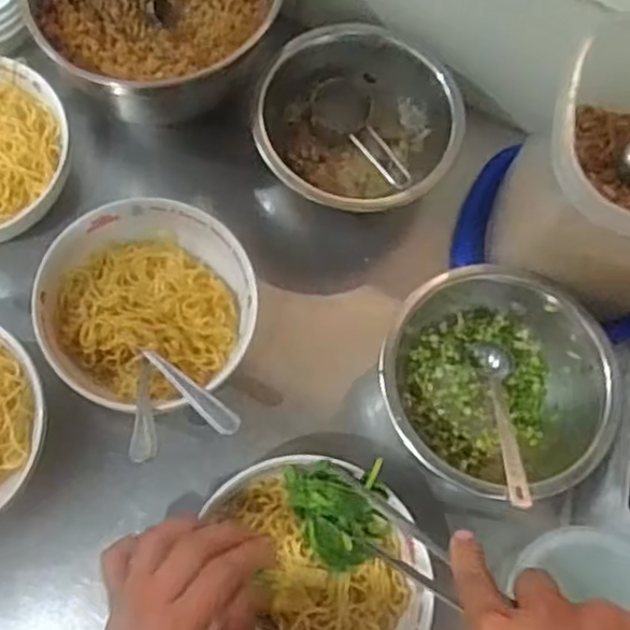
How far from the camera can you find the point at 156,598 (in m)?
0.440

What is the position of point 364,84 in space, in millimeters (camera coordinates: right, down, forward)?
(42, -208, 692)

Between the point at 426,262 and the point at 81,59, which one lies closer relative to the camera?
the point at 81,59

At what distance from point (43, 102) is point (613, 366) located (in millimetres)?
498

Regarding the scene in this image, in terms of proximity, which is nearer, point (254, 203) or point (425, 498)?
point (425, 498)

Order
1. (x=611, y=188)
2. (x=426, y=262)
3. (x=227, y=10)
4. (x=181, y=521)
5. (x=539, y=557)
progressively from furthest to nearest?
(x=426, y=262), (x=227, y=10), (x=611, y=188), (x=539, y=557), (x=181, y=521)

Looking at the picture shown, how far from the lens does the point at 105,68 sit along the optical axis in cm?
59.4

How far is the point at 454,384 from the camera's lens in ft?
2.088

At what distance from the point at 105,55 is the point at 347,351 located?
31.7 centimetres

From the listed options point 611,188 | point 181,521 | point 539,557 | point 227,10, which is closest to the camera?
point 181,521

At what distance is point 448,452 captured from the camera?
61.6cm

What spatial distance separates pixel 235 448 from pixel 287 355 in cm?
8.7

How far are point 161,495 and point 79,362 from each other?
12.4cm

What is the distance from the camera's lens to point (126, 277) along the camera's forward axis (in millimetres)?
594

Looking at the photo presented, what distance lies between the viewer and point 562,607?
0.373 metres

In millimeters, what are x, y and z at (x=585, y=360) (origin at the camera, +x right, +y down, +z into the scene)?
(200, 34, 605)

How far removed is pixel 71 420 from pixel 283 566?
0.200m

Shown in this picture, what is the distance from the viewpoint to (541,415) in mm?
635

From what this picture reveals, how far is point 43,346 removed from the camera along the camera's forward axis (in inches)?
21.34

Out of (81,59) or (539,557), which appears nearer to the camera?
(539,557)

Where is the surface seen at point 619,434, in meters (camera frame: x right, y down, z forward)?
(0.211, 0.084, 0.569)

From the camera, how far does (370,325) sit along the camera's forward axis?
25.03 inches

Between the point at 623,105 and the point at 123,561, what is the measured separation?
50.1 cm
